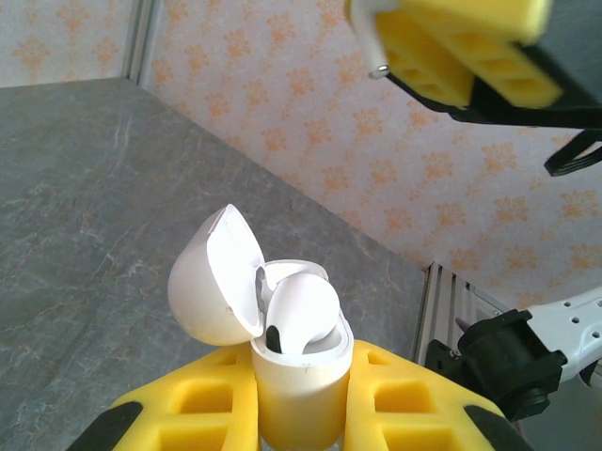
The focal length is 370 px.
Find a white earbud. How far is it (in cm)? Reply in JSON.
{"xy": [304, 307], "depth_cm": 7.4}
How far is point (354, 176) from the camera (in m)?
0.695
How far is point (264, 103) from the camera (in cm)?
70.6
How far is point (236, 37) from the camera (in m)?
0.673
